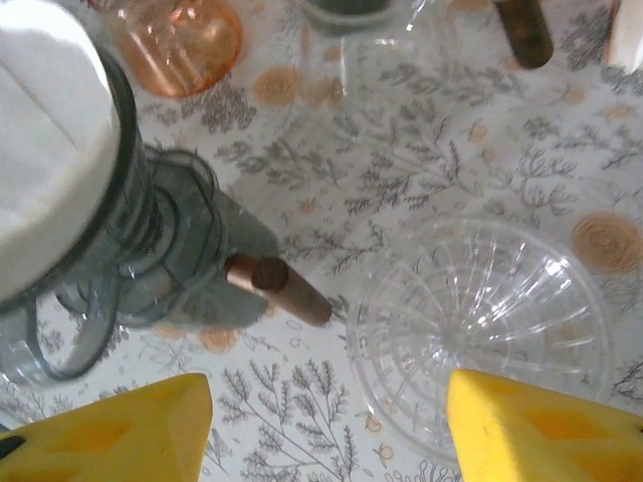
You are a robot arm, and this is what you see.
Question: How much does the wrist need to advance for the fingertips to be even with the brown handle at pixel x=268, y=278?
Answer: 8.4 cm

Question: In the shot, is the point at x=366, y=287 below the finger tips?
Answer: no

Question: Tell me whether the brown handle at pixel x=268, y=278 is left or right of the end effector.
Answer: left

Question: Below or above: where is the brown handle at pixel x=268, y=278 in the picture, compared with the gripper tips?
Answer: above

